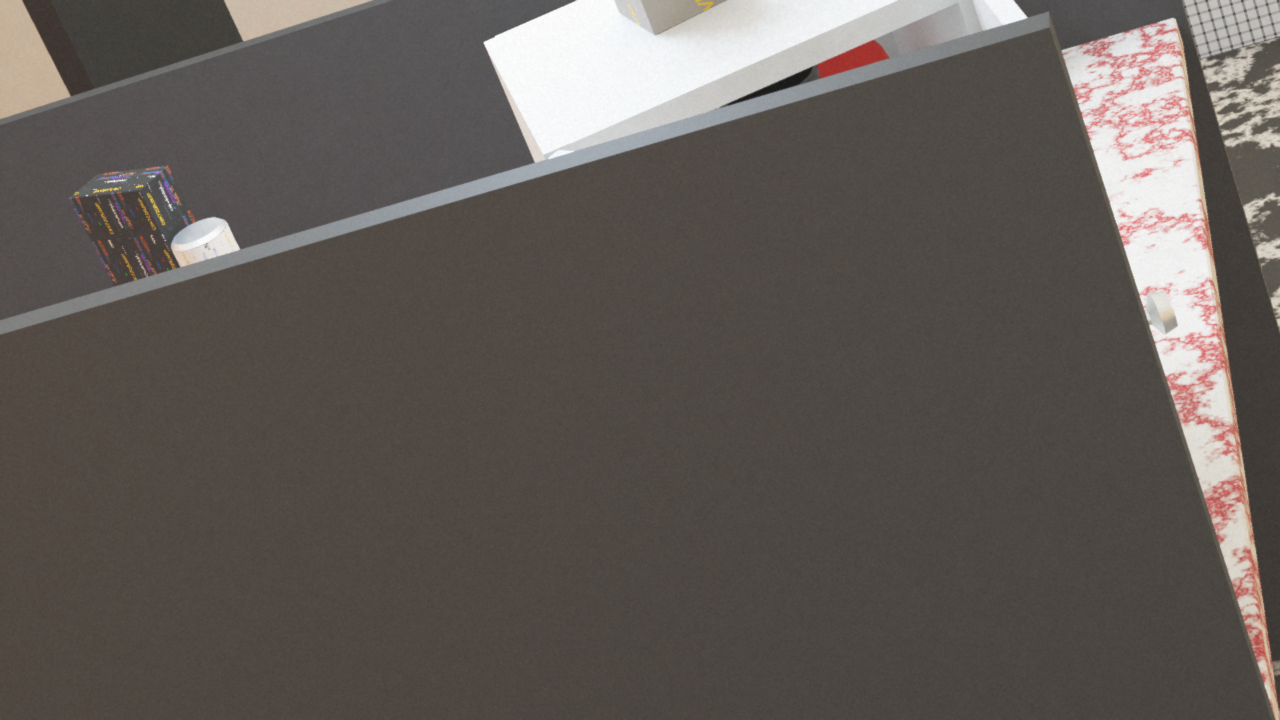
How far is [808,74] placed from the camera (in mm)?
1710

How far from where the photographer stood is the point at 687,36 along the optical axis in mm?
1705

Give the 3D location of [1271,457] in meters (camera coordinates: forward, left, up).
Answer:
(2.762, -0.659, -0.102)

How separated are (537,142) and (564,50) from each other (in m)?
0.149

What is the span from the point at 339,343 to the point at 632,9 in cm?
43.1

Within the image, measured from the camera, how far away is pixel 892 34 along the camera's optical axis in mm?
1899

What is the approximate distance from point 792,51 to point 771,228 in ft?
0.992

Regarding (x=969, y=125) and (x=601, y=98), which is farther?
(x=601, y=98)

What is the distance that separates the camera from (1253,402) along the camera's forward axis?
2.733 meters

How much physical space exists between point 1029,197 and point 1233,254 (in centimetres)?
138.7

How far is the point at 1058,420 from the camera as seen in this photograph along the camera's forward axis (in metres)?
1.385

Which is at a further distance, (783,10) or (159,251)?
(159,251)

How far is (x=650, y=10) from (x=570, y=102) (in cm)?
9.1

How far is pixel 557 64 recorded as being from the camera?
1749 mm

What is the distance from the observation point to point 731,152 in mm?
1330

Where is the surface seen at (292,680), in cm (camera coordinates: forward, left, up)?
(153.3, 20.1, -18.6)

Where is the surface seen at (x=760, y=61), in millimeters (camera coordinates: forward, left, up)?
(1623, -74, 183)

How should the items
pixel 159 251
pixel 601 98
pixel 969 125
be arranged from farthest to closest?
pixel 159 251 → pixel 601 98 → pixel 969 125

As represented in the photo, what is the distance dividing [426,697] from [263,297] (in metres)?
0.269

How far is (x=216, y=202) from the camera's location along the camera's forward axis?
2.762 m

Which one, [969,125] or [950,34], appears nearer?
[969,125]

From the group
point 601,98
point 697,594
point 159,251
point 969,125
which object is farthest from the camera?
point 159,251

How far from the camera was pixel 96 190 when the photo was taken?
2.340 meters
